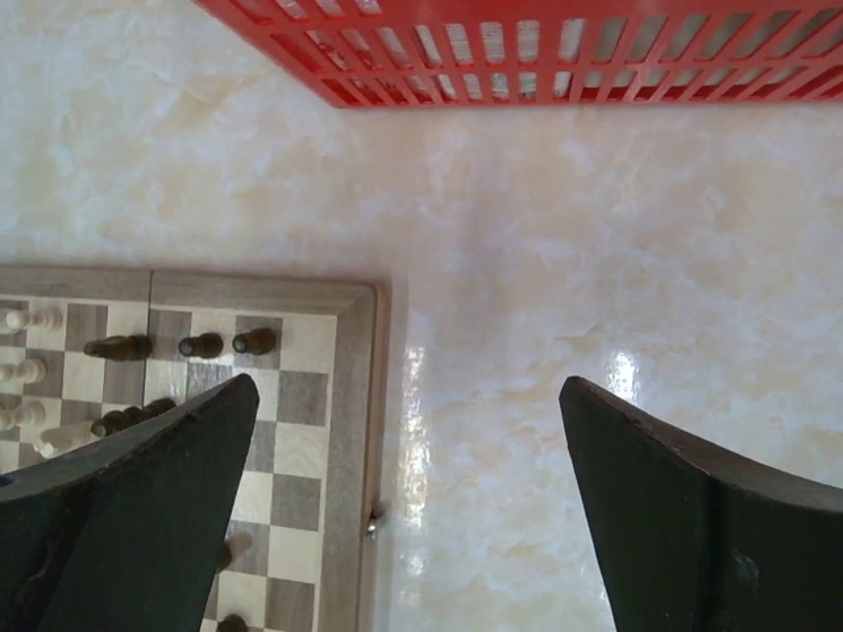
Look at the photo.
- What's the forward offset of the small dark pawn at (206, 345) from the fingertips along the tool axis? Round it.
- About 10 cm along the axis.
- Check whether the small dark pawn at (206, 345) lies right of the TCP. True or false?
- False.
